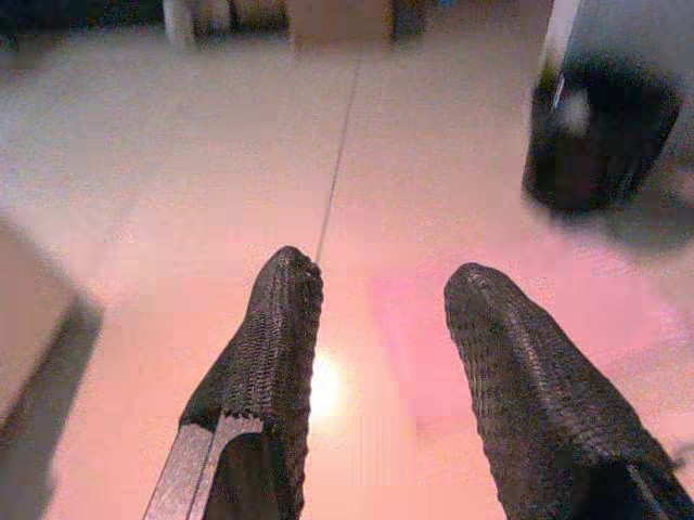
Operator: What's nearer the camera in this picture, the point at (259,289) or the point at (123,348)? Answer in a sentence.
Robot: It looks like the point at (259,289) is nearer.
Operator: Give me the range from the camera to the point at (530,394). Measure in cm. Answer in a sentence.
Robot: The camera is 6 cm from the point at (530,394).
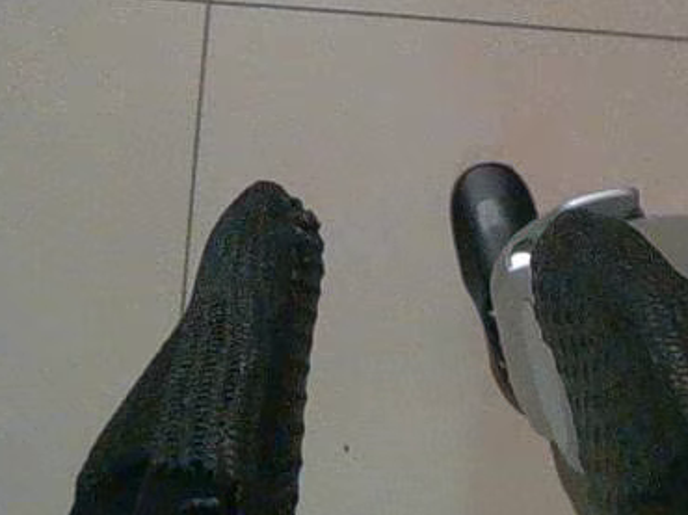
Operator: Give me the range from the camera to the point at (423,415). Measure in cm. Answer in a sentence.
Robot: The camera is 66 cm from the point at (423,415).
